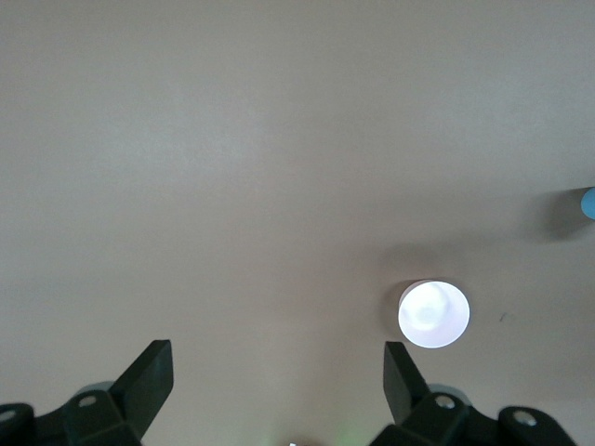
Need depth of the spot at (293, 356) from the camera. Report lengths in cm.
66.2
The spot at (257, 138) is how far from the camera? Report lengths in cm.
59.8
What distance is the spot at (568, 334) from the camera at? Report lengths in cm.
64.2
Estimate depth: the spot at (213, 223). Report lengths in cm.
62.4
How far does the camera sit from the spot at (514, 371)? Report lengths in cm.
65.6
